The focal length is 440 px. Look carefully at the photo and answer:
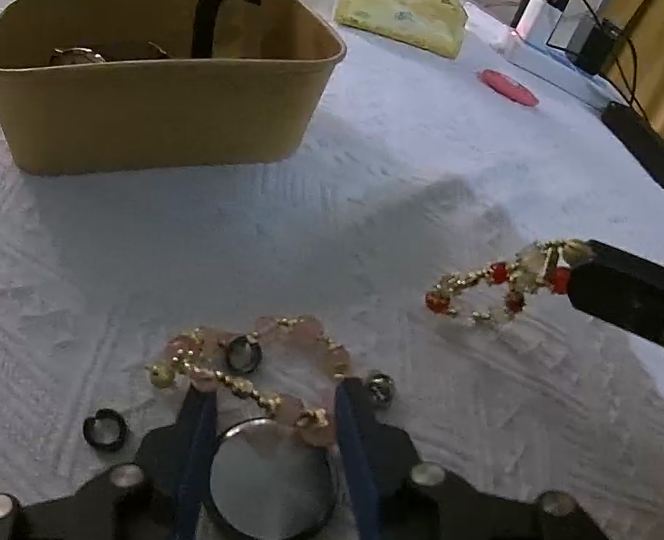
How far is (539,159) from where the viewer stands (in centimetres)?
28.9

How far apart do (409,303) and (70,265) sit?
0.13 metres

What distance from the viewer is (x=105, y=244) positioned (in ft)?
0.49

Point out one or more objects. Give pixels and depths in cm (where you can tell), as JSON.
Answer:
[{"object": "small silver bead", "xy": [380, 386]}, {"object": "dark ring", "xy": [242, 352]}, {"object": "black ring", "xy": [103, 429]}, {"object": "round black-rimmed mirror", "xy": [271, 489]}, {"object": "tan box", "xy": [163, 75], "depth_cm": 14.0}, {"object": "black watch strap", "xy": [206, 18], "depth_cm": 17.3}]

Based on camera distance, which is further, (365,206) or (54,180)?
(365,206)

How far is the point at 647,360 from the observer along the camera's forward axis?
0.657ft

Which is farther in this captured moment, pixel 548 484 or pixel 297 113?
pixel 297 113

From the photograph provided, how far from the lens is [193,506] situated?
2.94 inches

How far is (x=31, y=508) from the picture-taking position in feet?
0.20

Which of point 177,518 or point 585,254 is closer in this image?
point 177,518

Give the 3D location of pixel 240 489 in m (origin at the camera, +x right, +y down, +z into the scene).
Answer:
(-0.024, 0.060, 0.108)

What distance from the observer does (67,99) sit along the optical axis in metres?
0.13

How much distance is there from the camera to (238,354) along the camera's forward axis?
13.7 centimetres

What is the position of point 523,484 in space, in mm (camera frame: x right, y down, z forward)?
(73, 77, 138)

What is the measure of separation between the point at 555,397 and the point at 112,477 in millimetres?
168

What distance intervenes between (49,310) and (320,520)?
109 mm

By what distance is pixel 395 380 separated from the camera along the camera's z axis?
15.0 centimetres

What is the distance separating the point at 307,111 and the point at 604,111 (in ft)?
1.36
